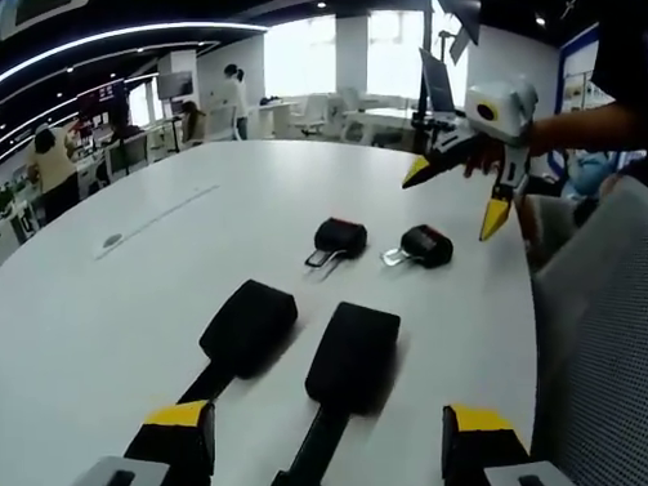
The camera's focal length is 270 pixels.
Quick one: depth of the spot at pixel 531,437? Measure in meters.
Depth: 0.116 m.
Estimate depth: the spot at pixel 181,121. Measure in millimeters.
2762 mm from the camera.
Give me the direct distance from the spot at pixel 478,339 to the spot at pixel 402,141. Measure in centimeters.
I get 198.8 cm.
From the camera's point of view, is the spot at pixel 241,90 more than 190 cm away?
yes
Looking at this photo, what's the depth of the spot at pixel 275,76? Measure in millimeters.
The spot at pixel 275,76 sits about 3855 mm away.
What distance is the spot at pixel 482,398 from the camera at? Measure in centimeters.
Around 15.2 cm.
